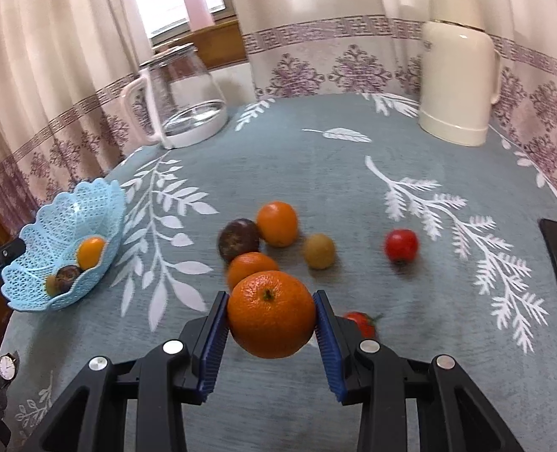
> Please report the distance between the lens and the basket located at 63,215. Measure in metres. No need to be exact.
It's about 0.29 m away.
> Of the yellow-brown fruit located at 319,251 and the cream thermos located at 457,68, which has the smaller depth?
Looks like the yellow-brown fruit.
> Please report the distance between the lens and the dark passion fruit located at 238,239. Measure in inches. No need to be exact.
It's 8 in away.
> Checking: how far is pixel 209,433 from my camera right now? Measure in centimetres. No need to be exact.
12 cm from the camera.
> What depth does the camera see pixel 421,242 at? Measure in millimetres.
Depth: 201 mm.
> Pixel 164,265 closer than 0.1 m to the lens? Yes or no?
No.
